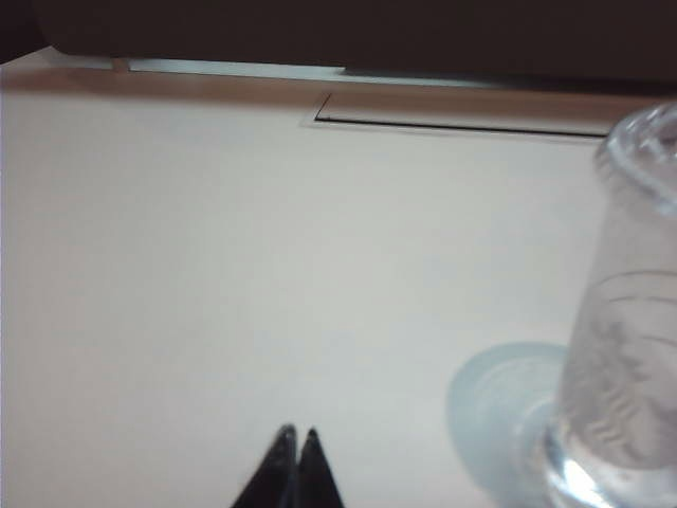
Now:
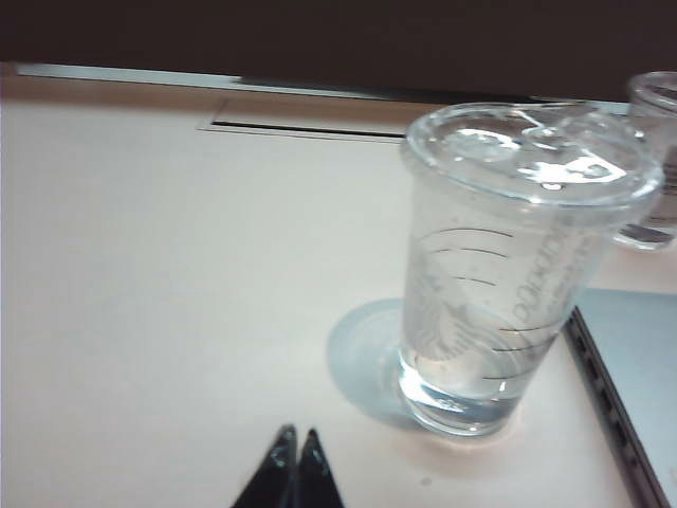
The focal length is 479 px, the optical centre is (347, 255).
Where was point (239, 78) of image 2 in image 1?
[343, 69]
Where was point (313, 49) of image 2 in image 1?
[425, 34]
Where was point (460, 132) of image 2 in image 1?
out of view
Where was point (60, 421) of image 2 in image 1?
[141, 473]
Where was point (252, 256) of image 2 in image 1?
[355, 276]
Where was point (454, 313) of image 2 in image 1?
[661, 416]
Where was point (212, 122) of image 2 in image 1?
[315, 118]
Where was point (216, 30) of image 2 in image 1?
[321, 18]
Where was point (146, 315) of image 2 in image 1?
[239, 343]
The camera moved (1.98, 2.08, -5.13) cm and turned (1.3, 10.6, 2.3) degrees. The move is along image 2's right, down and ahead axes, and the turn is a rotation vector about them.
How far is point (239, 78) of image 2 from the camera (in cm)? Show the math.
Same point in image 1: (343, 69)
Lens distortion: small
Without the rotation = (343, 69) rotated by (-1.3, -10.6, -2.3) degrees = (246, 80)
Shift in x = 246 - 239 = 7 px, too small to triangulate
Depth by eye ≈ 68.8 cm
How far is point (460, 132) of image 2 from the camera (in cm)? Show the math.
Same point in image 1: out of view, so can't triangulate
Depth by eye ≈ 19.1 cm
